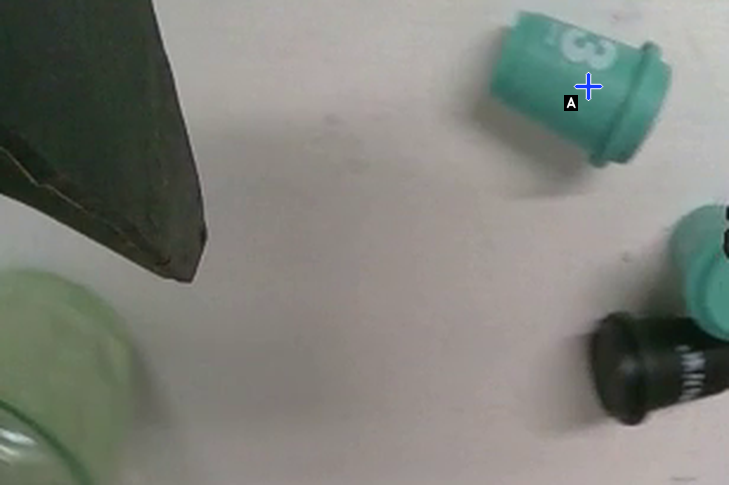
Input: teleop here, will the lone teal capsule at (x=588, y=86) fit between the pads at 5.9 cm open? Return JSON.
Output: {"value": true}
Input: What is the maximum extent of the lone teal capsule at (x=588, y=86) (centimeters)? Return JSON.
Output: {"value_cm": 4.6}
